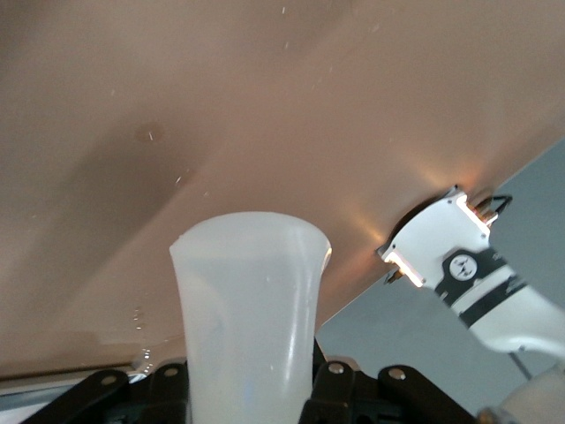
<question>Next: point (258,368) or point (18,115), which is closer to the camera? Use a full sentence.</question>
<answer>Of point (258,368) and point (18,115), the shallower in depth is point (258,368).</answer>
<question>At what distance from the camera does point (373,309) appear? Use a full sentence.</question>
<answer>The distance from the camera to point (373,309) is 1367 mm.</answer>
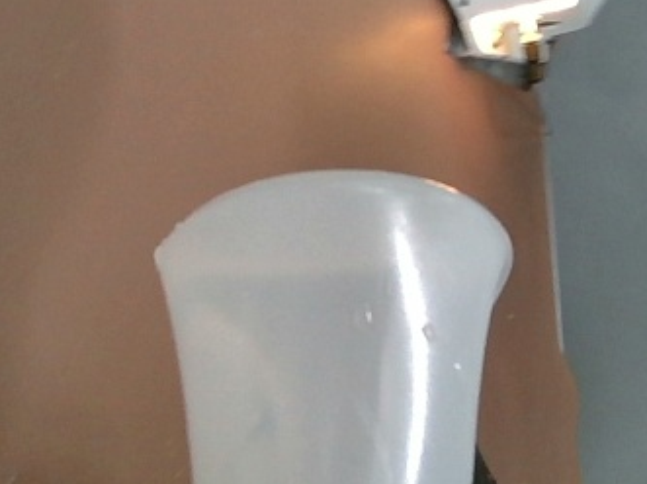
<question>Next: point (511,123) or point (421,287), which is closer to the camera? Use a full sentence.</question>
<answer>Of point (511,123) and point (421,287), the shallower in depth is point (421,287).</answer>
<question>At what distance from the camera does point (143,77) appear? Use a full sentence.</question>
<answer>The distance from the camera to point (143,77) is 330 mm.</answer>
